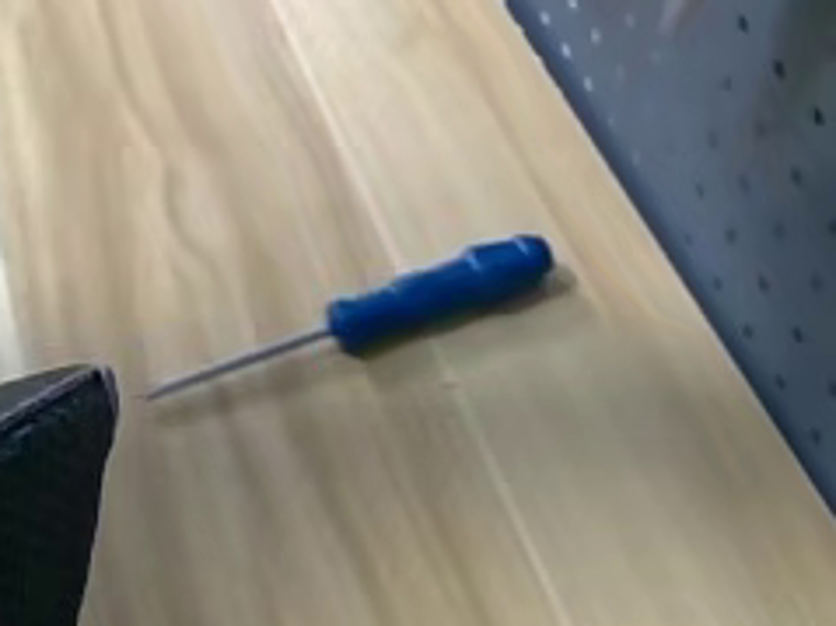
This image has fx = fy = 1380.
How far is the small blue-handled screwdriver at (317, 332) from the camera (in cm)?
49.4
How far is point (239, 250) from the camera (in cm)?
51.5
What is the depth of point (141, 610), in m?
0.41
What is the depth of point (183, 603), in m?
0.41
